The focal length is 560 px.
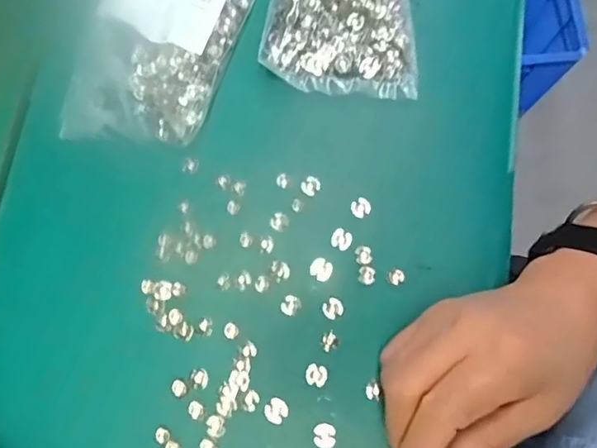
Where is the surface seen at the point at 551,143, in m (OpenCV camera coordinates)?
(0.619, -0.197, 1.381)

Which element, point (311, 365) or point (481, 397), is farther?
point (311, 365)

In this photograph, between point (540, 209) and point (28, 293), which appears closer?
point (28, 293)

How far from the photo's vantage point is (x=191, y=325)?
0.321m

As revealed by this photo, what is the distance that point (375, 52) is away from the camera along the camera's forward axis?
0.352 metres

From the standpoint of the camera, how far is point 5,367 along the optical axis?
1.060 feet

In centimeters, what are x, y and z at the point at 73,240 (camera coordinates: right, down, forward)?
(-14.0, 1.1, 35.3)

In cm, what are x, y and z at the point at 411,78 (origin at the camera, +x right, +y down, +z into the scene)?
(7.0, -9.0, 35.0)

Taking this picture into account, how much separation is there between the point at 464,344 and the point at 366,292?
0.261 ft

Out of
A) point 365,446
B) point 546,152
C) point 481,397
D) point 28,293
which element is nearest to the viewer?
point 481,397

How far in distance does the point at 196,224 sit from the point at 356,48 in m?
0.148

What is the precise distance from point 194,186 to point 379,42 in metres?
0.146

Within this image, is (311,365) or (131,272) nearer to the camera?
(311,365)

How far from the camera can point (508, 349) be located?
244 mm

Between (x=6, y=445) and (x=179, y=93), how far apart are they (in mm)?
221

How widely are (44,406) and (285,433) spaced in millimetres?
140

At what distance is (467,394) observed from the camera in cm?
23.9

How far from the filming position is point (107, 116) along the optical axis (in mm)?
326

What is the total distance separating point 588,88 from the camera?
1.280 m

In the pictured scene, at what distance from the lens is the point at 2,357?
1.064 ft

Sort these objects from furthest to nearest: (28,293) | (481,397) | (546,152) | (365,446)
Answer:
(546,152) > (28,293) > (365,446) > (481,397)

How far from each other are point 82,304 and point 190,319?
0.257ft

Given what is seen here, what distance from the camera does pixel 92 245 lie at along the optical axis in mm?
357
